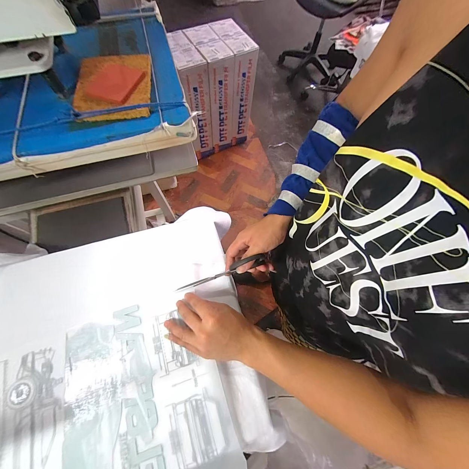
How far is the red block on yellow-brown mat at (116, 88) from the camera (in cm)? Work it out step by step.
Edge pixels: (75, 89), (151, 89)
True size ≈ 14.8 cm
Size in pixels = 151 - 75 = 76 px
Focal length ≈ 210 px
Distance = focal length * true size / size in pixels = 210 * 14.8 / 76 = 40.9 cm
